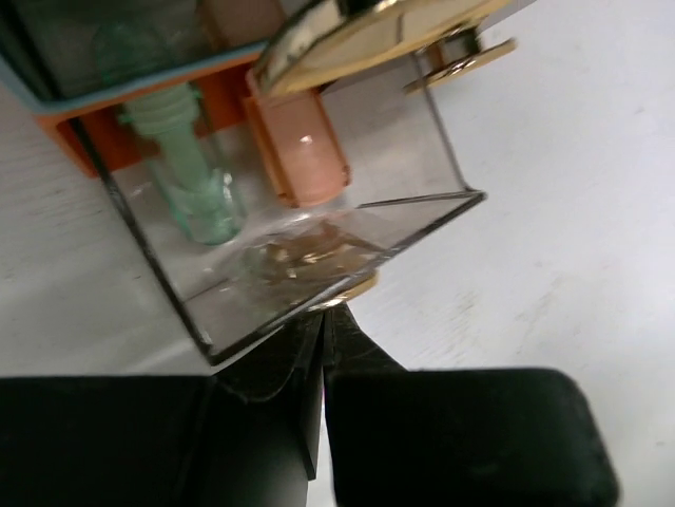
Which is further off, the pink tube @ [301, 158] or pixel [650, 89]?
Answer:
Pixel [650, 89].
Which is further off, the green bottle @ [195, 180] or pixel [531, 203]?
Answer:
Pixel [531, 203].
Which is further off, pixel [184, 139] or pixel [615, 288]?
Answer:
Pixel [615, 288].
